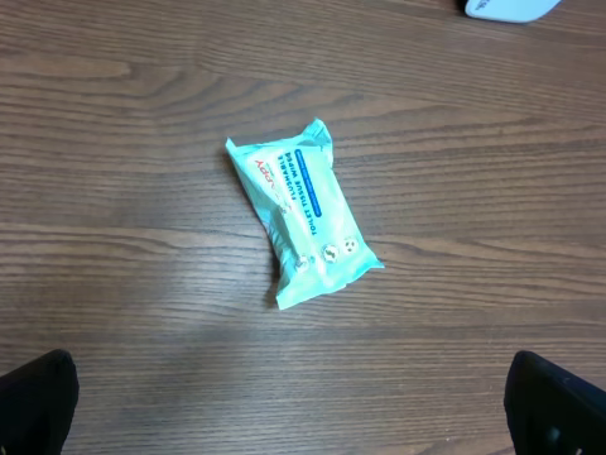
How far into the scene is the teal packet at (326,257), counting from the camera? (Unit: centimeters) 28.6
How far apart sideways are the gripper tips and the teal packet, and in what direction? (Unit: centimeters) 3.0 to the right
